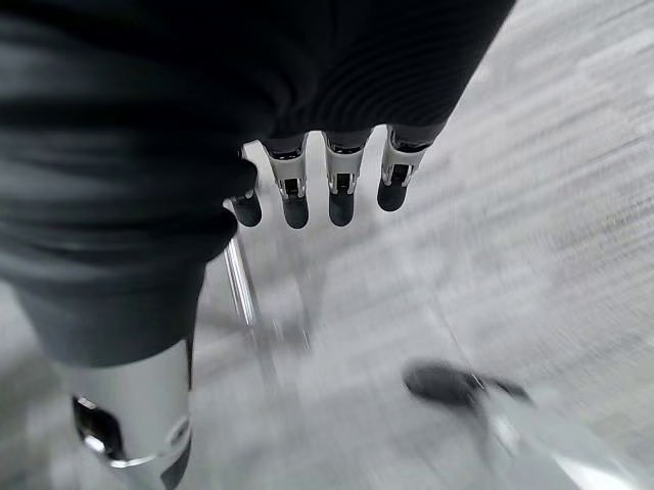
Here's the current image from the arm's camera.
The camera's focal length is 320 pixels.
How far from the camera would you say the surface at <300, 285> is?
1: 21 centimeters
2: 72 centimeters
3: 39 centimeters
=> 2
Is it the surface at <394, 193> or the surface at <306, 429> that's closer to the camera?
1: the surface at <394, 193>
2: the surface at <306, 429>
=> 1
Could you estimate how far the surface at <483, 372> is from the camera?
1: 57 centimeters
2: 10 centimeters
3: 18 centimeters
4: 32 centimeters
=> 1
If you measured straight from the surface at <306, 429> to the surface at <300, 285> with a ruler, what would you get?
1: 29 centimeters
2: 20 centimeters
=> 1
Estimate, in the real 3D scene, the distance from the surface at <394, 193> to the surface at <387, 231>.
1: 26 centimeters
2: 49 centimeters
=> 2
